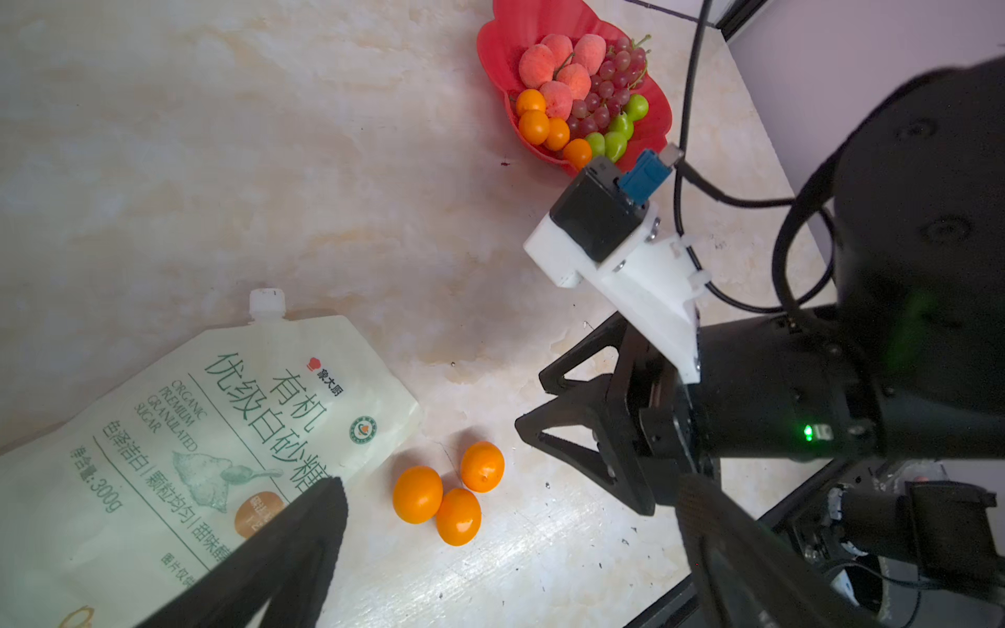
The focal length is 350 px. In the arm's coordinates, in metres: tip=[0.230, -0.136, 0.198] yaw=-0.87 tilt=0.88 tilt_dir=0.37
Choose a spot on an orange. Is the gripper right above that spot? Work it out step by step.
Orange: at (420, 487)
Spot straight below the gripper: (409, 460)
Error right in the picture ≈ 0.004 m
Error up in the picture ≈ -0.014 m
Picture right, in the arm's axes = (cos(yaw), sin(yaw)) = (cos(-0.87), sin(-0.87)) = (0.645, -0.764)
Picture up, in the arm's axes = (-sin(yaw), cos(yaw)) = (0.764, 0.645)
Move = error right · picture right + error up · picture up = 0.004 · (0.645, -0.764) + (-0.014) · (0.764, 0.645) = (-0.008, -0.012) m
Goal = tip + move = (0.230, -0.136) + (-0.008, -0.012) = (0.222, -0.148) m
Distance to move = √((-0.008)² + (-0.012)²) = 0.014 m
Lined up (within 0.02 m)? 0.014 < 0.02, so yes
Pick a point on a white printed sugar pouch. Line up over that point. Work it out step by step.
White printed sugar pouch: at (274, 404)
Spot straight below the gripper: (409, 460)
Error right in the picture ≈ -0.092 m
Error up in the picture ≈ 0.036 m
Picture right, in the arm's axes = (cos(yaw), sin(yaw)) = (cos(-0.87), sin(-0.87)) = (0.645, -0.764)
Picture up, in the arm's axes = (-sin(yaw), cos(yaw)) = (0.764, 0.645)
Move = error right · picture right + error up · picture up = -0.092 · (0.645, -0.764) + 0.036 · (0.764, 0.645) = (-0.032, 0.094) m
Goal = tip + move = (0.230, -0.136) + (-0.032, 0.094) = (0.198, -0.042) m
Distance to move = √((-0.032)² + 0.094²) = 0.099 m
Lined up already (within 0.02 m)? 0.099 ≥ 0.02, so no
